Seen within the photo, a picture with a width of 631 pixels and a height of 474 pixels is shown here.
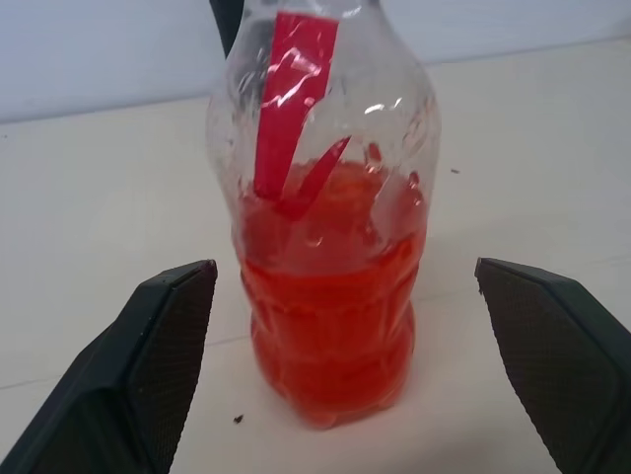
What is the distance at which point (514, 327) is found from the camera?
3.39 inches

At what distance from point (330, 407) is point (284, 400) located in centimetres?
2.2

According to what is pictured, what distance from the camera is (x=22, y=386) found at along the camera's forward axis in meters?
0.183

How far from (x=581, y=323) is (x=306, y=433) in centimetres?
11.8

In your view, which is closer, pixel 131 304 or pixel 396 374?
pixel 131 304

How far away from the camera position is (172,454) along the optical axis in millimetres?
72

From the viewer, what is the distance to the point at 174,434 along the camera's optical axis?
0.073 meters

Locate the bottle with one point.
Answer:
(330,247)

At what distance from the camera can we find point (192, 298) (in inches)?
3.37

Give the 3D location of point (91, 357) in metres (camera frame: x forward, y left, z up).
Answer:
(0.061, 0.036, -0.020)

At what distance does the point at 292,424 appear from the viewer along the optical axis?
0.156m

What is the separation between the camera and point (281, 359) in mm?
142

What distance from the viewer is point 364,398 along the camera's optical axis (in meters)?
0.150

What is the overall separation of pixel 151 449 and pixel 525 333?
0.246 ft

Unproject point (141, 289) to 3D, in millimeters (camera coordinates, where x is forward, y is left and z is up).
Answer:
(77, 35, -11)

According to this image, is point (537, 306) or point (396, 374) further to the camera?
point (396, 374)
